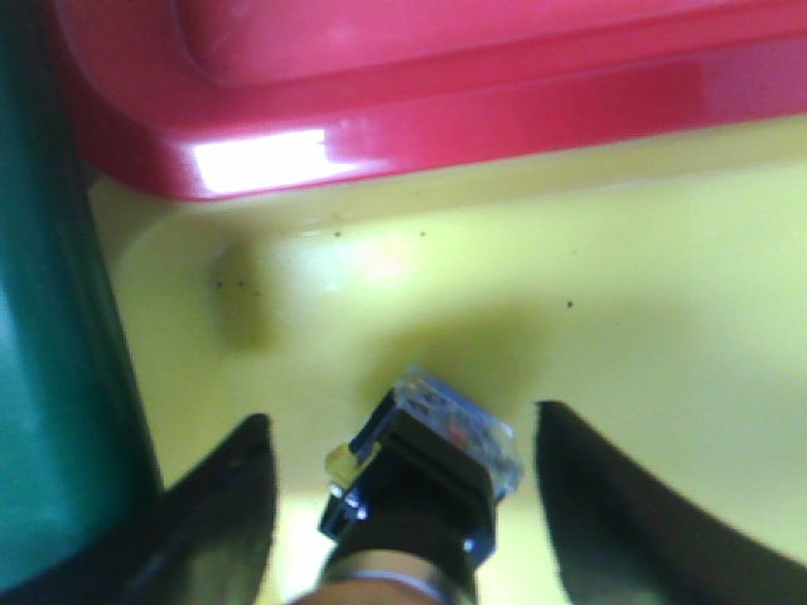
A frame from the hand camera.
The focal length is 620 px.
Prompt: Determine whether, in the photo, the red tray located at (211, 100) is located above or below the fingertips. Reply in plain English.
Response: In the photo, the red tray located at (211, 100) is above the fingertips.

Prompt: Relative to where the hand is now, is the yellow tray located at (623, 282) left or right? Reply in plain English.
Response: With respect to the fingers, the yellow tray located at (623, 282) is located on the right.

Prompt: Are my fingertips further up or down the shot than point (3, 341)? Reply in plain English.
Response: In the shot, the fingertips appear further down.

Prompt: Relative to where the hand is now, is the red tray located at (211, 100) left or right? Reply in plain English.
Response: With respect to the fingers, the red tray located at (211, 100) is located on the left.

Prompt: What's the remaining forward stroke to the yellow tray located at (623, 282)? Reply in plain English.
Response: The fingertips would draw even with the yellow tray located at (623, 282) after a forward move of 0.048 m.

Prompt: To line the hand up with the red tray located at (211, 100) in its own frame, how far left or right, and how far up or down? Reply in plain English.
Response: The in-plane displacement from the gripper axis to the red tray located at (211, 100) amounts to 0.044 m to the left and 0.061 m up.

